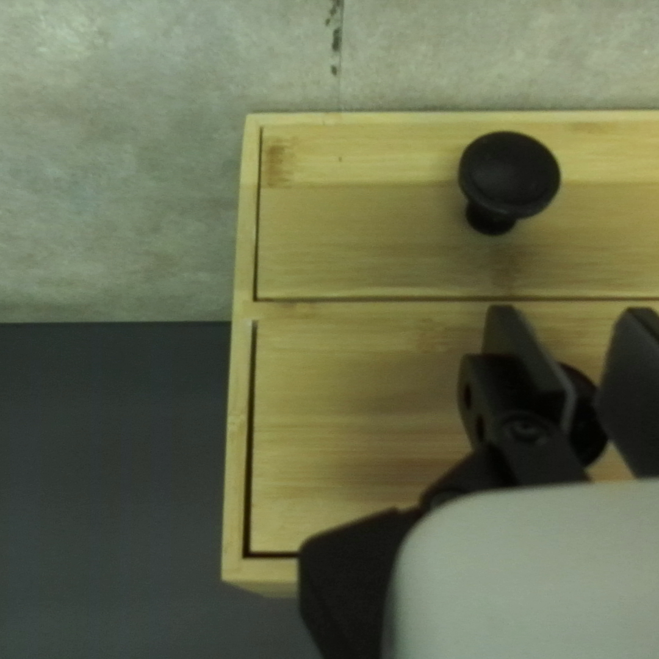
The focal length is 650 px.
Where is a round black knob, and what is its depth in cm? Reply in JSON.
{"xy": [510, 172], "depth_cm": 19.3}
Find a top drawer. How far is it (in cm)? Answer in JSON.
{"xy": [363, 232], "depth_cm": 20.9}
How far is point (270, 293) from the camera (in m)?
0.201
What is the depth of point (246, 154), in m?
0.222
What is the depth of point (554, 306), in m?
0.200
